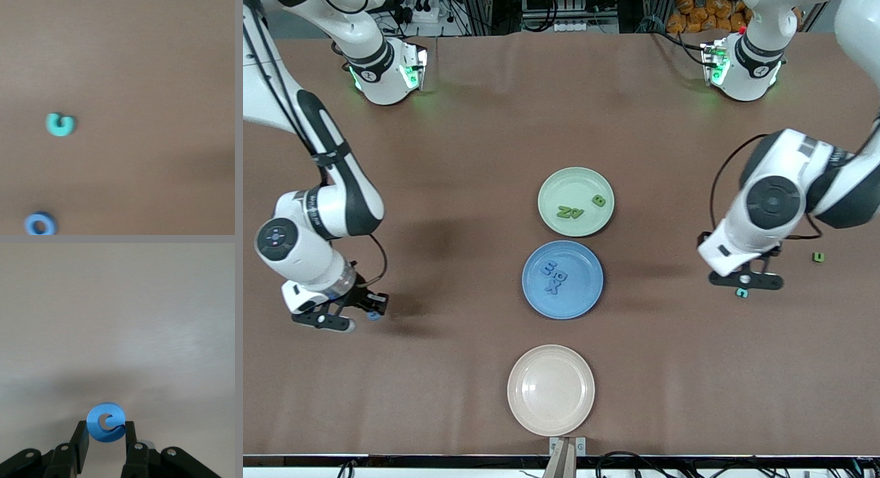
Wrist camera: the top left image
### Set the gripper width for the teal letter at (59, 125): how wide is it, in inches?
A grasp on the teal letter at (59, 125) requires a jaw opening of about 1.1 in.

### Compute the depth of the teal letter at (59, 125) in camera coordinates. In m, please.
From the lens, the teal letter at (59, 125) is about 0.333 m away.

